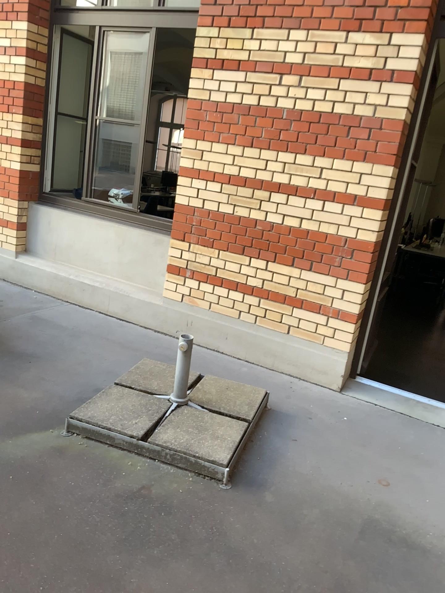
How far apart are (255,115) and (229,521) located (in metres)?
2.61

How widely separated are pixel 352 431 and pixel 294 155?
1831 millimetres

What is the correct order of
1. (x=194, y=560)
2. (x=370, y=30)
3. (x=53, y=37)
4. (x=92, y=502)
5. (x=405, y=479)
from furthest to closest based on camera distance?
1. (x=53, y=37)
2. (x=370, y=30)
3. (x=405, y=479)
4. (x=92, y=502)
5. (x=194, y=560)

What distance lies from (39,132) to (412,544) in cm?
438

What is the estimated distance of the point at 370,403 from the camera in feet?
11.1

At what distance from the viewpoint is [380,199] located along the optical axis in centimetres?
316

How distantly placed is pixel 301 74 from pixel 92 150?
2157 mm

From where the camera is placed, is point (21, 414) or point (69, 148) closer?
point (21, 414)

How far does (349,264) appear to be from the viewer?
332cm

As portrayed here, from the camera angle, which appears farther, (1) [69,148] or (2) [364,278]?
(1) [69,148]

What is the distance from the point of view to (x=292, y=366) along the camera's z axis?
3605 millimetres

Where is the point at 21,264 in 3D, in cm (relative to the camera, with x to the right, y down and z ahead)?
(-188, -29, 460)

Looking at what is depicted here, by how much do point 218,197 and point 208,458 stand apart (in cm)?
203

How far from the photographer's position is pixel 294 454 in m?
2.61

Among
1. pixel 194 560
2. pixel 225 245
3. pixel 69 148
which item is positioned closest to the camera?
pixel 194 560

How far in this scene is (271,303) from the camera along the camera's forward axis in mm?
3617

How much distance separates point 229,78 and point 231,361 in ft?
6.67

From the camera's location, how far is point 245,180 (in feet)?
11.7

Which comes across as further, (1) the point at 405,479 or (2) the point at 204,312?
(2) the point at 204,312

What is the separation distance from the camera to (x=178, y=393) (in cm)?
278

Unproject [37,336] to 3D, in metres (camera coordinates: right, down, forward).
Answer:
(-1.38, 0.30, 3.65)

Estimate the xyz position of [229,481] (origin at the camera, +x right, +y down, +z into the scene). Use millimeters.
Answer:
(28, 873, 2309)

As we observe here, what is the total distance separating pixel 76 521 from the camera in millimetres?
1926
